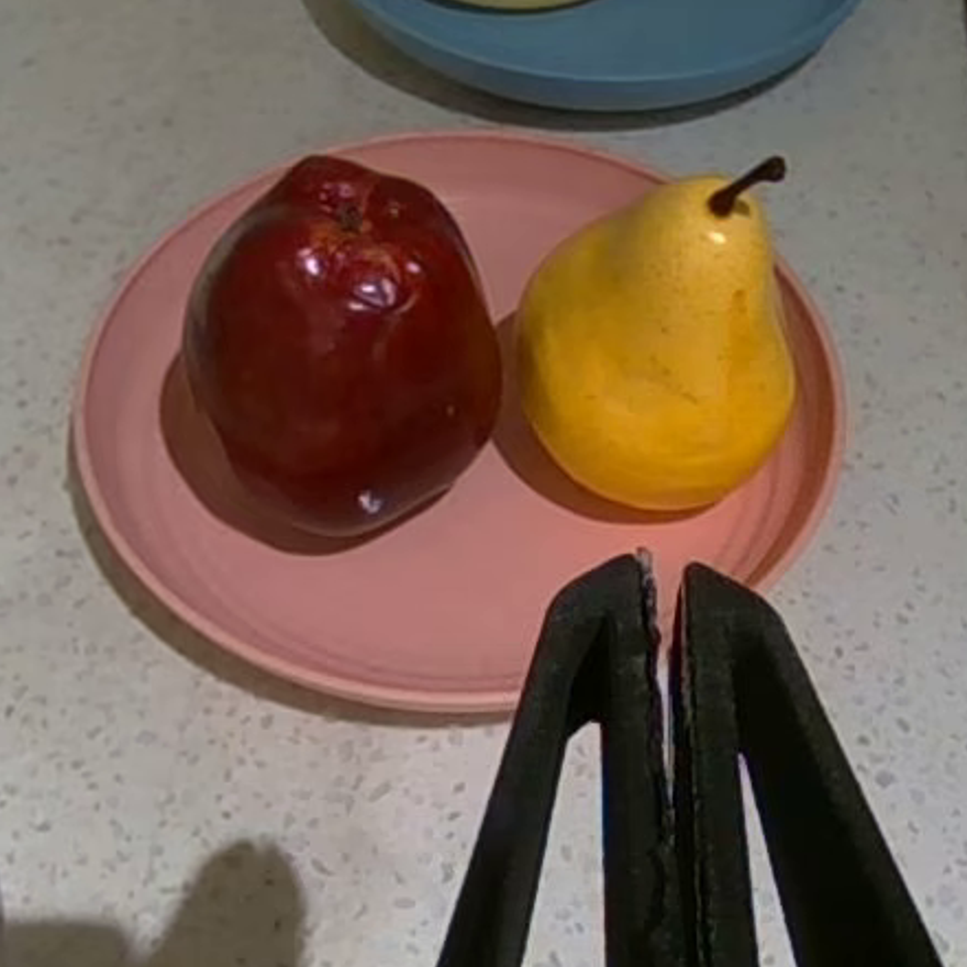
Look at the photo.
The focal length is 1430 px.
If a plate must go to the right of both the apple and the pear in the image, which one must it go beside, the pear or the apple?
the pear
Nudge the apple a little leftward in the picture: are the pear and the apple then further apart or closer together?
further apart
